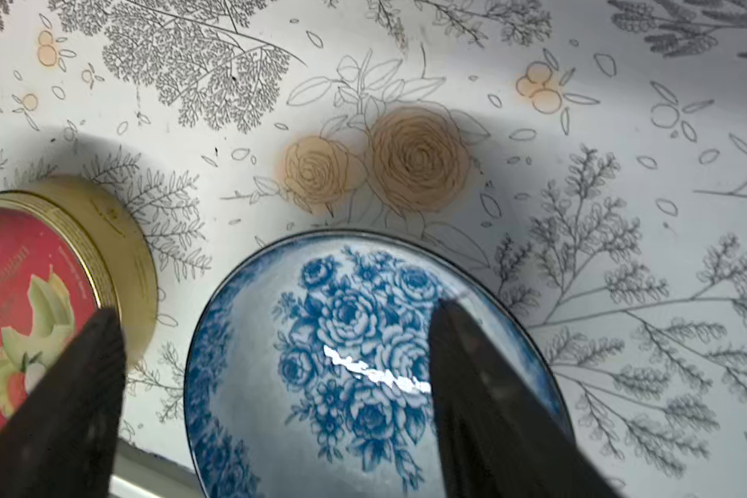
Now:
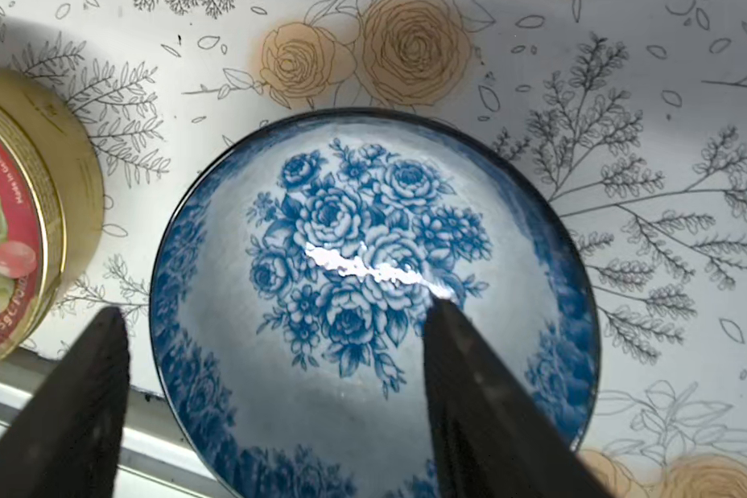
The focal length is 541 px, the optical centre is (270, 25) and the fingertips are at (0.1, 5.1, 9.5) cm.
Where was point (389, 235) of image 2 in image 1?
[403, 334]
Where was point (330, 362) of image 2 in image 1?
[354, 456]
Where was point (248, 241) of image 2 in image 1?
[275, 337]
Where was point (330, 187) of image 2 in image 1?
[347, 288]
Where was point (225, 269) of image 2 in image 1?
[255, 363]
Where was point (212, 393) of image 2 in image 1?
[242, 479]
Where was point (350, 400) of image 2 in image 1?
[371, 494]
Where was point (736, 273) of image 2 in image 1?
out of view
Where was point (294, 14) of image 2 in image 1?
[311, 129]
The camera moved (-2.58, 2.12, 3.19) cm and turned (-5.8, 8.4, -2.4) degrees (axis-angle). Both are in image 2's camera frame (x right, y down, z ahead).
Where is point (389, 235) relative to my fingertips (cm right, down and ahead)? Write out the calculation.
In image 1: (403, 334)
Lens distortion: small
With the camera's turn undone = (403, 334) rotated by (5.8, -8.4, 2.4) degrees = (306, 262)
Parallax in x = 306 − 389 = -83 px
Pixels from centre = 306 − 270 = 36 px
Depth = (focal length × move right − pixels from centre × move ahead) ÷ parallax = (541 × (-2.58) − 36 × 3.19) ÷ (-83) = (-1395.78 − 114.84) ÷ (-83) = -1510.62 ÷ (-83) = 18.2 cm
Right of the camera ≈ 4.0 cm
Down from the camera ≈ 6.6 cm
Offset = (right, down, depth) − fingertips = (4.0, 6.6, 18.2) − (0.1, 5.1, 9.5) = (3.9, 1.5, 8.7) cm
Between the fingers? no
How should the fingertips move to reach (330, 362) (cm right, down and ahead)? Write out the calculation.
In image 1: (354, 456)
Lens distortion: small
With the camera's turn undone = (354, 456) rotated by (5.8, -8.4, 2.4) degrees = (255, 371)
Parallax in x = 255 − 330 = -75 px
Pixels from centre = 255 − 270 = -15 px
Depth = (focal length × move right − pixels from centre × move ahead) ÷ parallax = (541 × (-2.58) − (-15) × 3.19) ÷ (-75) = (-1395.78 − (-47.85)) ÷ (-75) = -1347.93 ÷ (-75) = 18.0 cm
Right of the camera ≈ 2.0 cm
Down from the camera ≈ 10.5 cm
Offset = (right, down, depth) − fingertips = (2.0, 10.5, 18.0) − (0.1, 5.1, 9.5) = (1.9, 5.4, 8.5) cm
Between the fingers? no
